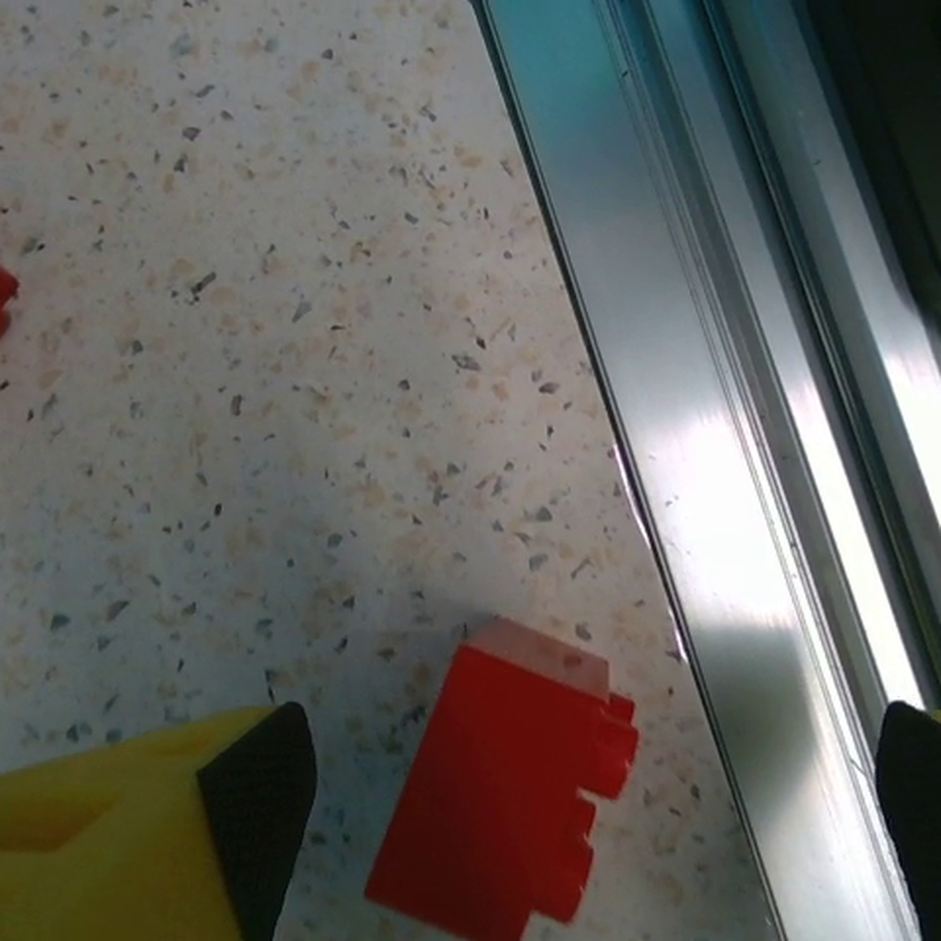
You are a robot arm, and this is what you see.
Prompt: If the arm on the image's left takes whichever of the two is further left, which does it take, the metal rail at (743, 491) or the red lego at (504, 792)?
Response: The red lego

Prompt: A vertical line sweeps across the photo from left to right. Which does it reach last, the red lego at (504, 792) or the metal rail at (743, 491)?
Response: The metal rail

